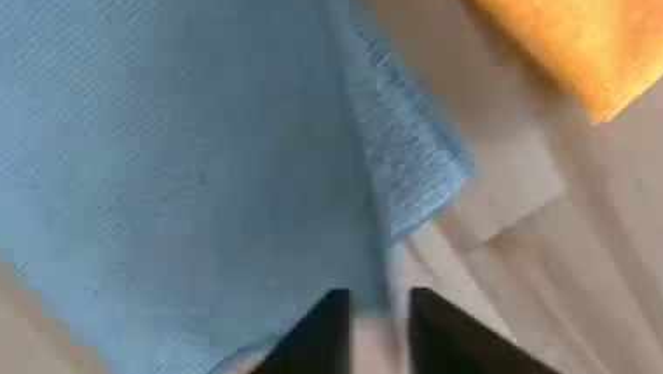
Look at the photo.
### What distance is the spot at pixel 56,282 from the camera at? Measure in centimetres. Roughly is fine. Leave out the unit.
19

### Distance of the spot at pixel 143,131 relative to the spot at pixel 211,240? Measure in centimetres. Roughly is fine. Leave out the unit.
4

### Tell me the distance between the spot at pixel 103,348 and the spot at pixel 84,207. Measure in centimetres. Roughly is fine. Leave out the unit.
5

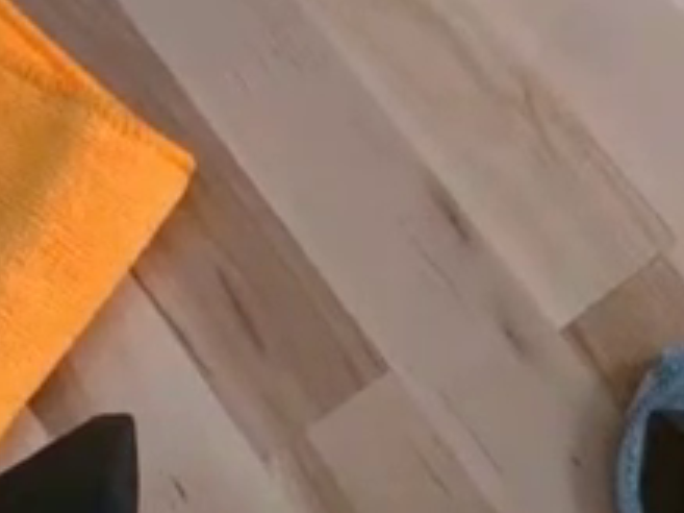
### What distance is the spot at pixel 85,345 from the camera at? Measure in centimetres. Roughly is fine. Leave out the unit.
28

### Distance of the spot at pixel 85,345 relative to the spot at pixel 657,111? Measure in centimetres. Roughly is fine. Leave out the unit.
18

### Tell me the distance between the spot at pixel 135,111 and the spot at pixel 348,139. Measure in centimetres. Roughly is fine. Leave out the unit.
6

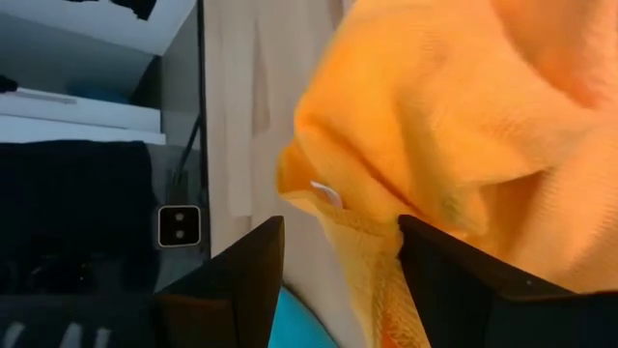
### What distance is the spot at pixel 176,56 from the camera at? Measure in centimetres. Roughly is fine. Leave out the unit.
275

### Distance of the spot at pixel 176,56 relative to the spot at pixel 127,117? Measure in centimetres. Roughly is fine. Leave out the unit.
80

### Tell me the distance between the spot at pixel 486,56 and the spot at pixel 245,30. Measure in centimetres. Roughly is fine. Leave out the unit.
25

